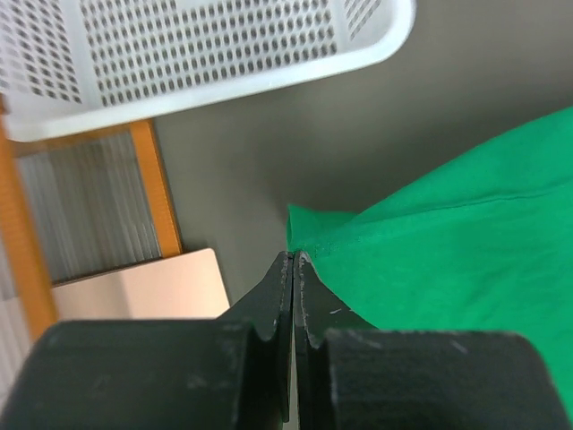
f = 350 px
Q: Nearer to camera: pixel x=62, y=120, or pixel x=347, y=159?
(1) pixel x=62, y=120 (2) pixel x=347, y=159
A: 1
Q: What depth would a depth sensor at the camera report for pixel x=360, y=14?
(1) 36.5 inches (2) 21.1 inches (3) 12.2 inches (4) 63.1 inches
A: 3
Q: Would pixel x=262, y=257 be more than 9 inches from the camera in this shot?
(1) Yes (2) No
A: 1
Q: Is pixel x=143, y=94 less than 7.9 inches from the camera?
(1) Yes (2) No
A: 2
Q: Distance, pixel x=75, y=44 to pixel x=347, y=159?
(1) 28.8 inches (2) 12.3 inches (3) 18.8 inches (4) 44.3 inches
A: 2
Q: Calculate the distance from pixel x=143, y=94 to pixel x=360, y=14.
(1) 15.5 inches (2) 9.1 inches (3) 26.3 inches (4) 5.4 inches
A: 2
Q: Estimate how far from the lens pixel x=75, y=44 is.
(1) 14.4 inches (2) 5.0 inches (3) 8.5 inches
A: 1
